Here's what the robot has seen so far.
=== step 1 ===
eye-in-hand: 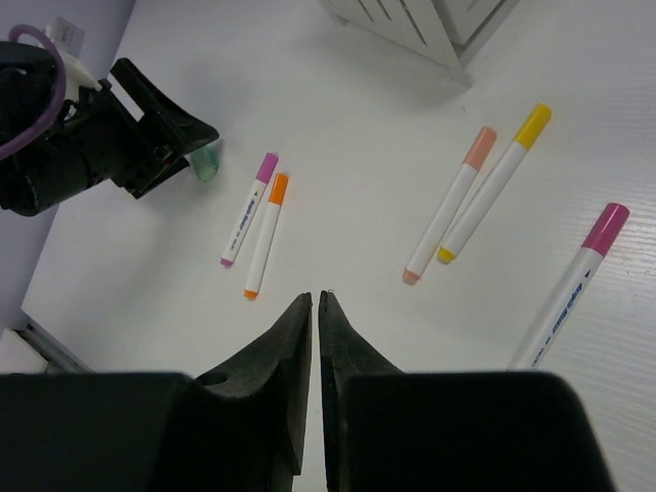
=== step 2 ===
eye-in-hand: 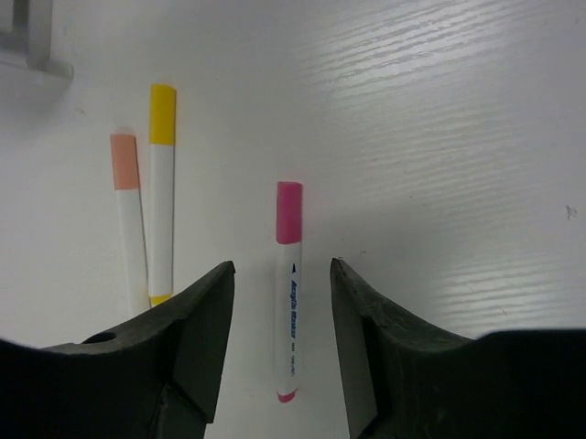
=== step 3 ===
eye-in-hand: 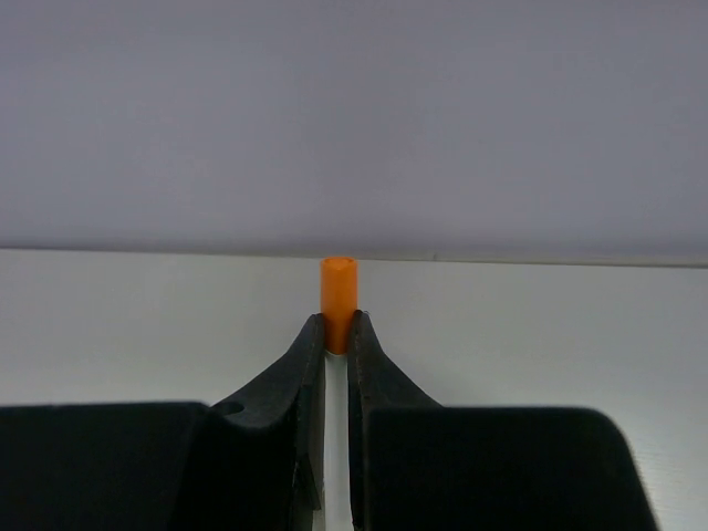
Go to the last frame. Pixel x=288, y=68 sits 11 inches from the camera.
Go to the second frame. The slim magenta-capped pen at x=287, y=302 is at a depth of 8 inches.
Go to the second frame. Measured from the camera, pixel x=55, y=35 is 8 inches away.
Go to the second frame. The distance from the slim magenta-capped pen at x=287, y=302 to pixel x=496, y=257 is 4 inches.
